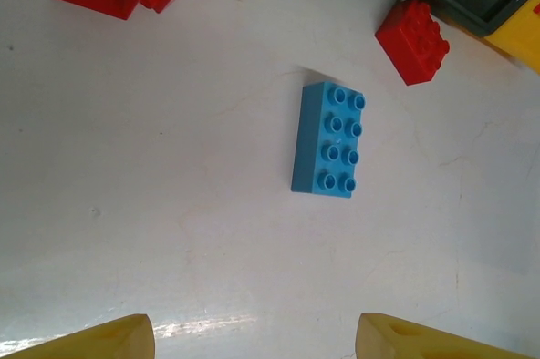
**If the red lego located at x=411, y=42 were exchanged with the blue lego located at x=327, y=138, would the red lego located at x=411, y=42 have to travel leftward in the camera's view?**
yes

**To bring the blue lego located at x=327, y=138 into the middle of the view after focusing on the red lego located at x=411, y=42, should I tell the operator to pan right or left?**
left

